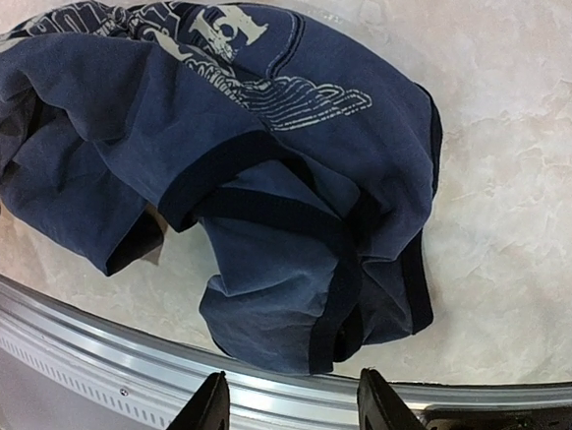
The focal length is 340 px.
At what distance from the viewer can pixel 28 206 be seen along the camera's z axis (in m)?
0.22

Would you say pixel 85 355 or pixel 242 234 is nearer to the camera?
pixel 242 234

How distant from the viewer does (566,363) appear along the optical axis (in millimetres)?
214

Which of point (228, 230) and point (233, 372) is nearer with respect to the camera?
point (228, 230)

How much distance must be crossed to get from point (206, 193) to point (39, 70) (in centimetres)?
10.5

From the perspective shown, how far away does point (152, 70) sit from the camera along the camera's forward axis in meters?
0.15

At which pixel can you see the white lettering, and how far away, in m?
[248, 26], 0.166 m

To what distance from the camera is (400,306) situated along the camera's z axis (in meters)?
0.20

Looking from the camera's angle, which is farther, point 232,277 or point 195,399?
point 232,277

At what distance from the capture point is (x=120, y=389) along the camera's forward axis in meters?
0.30

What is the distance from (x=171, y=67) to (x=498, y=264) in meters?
0.24

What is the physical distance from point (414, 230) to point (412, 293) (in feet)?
0.18

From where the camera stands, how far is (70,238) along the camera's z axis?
201 millimetres

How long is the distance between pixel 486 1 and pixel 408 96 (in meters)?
0.10

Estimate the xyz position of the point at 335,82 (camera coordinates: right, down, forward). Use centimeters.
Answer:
(2.6, -6.9, 16.3)

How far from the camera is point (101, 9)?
0.16 meters

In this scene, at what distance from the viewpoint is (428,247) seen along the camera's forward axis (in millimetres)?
213

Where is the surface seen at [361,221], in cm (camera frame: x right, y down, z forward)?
(3.9, 0.4, 17.3)
